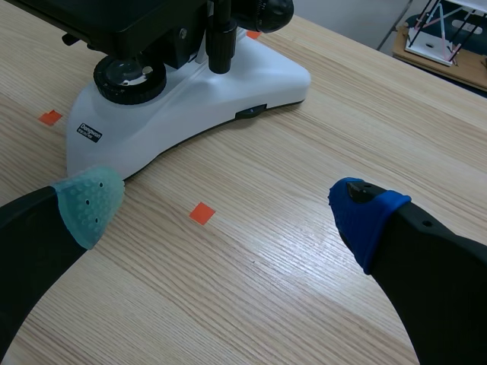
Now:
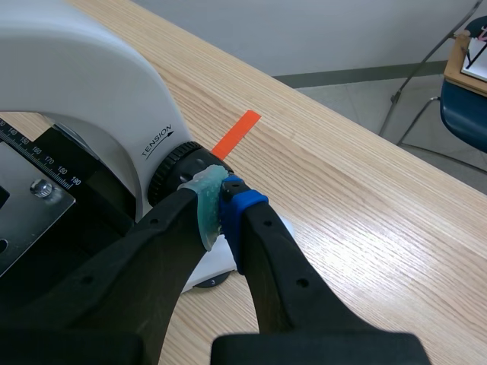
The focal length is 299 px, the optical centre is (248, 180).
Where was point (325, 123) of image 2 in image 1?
[317, 33]
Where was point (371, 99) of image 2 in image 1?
hidden
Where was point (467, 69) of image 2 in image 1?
[409, 47]
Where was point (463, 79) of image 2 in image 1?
[407, 55]
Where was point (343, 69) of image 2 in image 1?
hidden
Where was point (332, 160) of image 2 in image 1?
[326, 54]
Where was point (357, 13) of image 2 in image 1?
[317, 11]
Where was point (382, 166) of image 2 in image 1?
[363, 59]
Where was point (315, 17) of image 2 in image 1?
hidden
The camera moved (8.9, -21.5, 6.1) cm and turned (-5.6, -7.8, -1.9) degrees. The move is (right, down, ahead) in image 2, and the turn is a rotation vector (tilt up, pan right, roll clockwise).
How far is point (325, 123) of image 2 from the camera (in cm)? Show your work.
Match in image 1: (317, 33)
Lens distortion: small
With the camera's turn undone = (317, 33) rotated by (5.6, 7.8, 1.9) degrees = (373, -10)
Shift in y = -10 - 123 = -133 px
Pixels from centre = -10 - 180 = -190 px
Depth = (focal length * move down - pixels from centre * move ahead) / shift = (299 * (-21.5) - (-190) * 6.1) / (-133) = (-6428.5 - (-1159)) / (-133) = -5269.5 / (-133) = 39.6 cm
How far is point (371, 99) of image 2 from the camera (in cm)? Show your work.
Match in image 1: hidden, so can't triangulate
Depth by eye: about 138.6 cm
